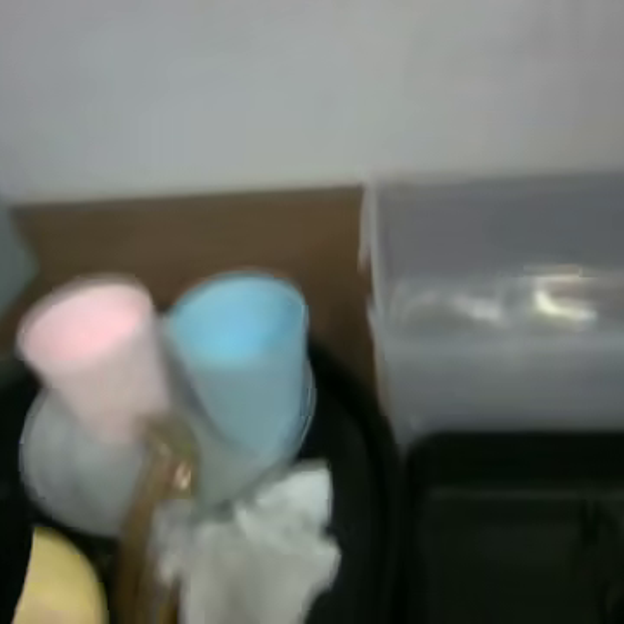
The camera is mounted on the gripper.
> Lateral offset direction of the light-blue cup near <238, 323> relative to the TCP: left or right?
left
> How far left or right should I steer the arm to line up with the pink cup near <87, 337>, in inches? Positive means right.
-5.3
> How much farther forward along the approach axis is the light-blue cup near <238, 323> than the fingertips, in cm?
24.8
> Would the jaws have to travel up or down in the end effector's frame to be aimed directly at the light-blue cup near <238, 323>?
down
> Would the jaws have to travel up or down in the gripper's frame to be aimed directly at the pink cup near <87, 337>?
down
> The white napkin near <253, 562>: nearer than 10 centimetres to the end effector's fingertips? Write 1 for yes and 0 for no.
0
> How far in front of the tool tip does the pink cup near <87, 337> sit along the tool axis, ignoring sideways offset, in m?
0.246
